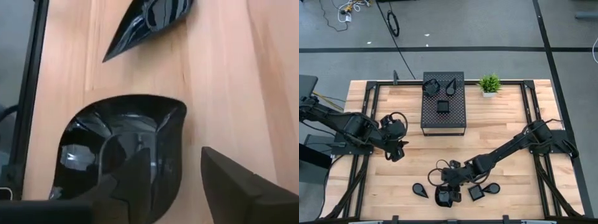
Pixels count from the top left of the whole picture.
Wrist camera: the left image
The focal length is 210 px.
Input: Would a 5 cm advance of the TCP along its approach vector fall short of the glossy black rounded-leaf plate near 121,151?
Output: No.
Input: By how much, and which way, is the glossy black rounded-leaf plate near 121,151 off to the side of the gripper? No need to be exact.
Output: 3 cm to the left.
